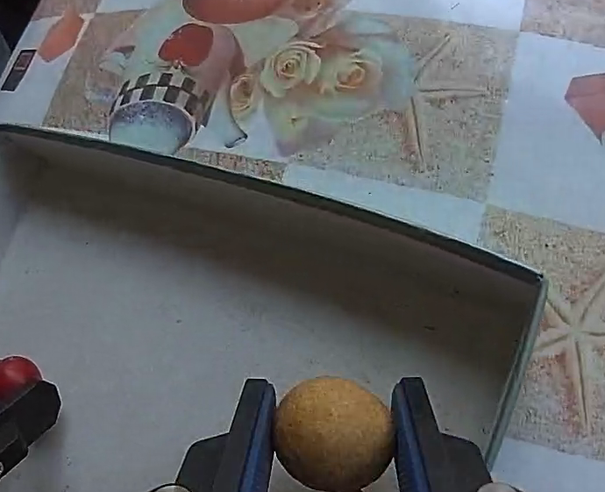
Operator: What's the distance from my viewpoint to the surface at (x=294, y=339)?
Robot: 15.7 cm
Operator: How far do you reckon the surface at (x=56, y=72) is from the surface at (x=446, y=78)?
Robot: 18.4 cm
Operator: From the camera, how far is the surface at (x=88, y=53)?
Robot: 23.1 cm
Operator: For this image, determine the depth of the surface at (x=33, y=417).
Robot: 15.8 cm
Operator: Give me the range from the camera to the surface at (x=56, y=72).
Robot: 23.6 cm
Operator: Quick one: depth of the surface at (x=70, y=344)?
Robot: 18.5 cm
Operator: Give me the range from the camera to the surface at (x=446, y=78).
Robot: 16.6 cm
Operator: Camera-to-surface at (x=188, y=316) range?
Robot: 17.1 cm
